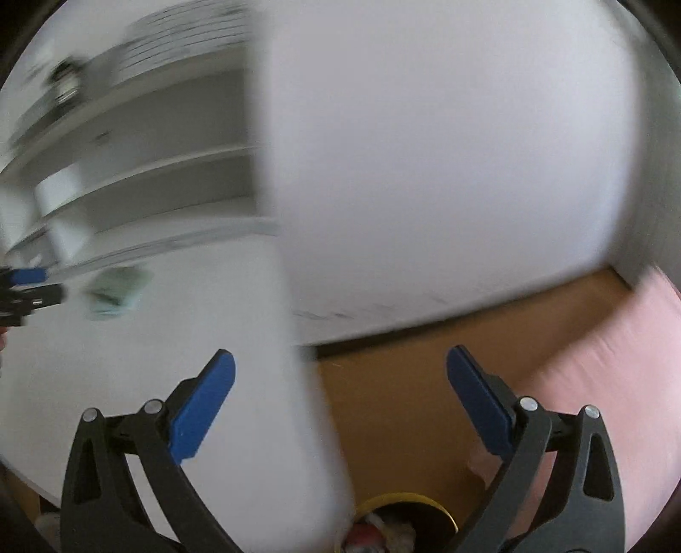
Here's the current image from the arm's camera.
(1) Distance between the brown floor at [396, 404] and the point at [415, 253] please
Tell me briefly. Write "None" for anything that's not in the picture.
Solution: Straight line: 20.6 inches.
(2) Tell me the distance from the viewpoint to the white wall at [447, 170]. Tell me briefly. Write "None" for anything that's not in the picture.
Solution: It's roughly 24.8 inches from the lens.
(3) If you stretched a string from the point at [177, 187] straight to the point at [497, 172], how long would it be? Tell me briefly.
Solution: ~35.0 inches
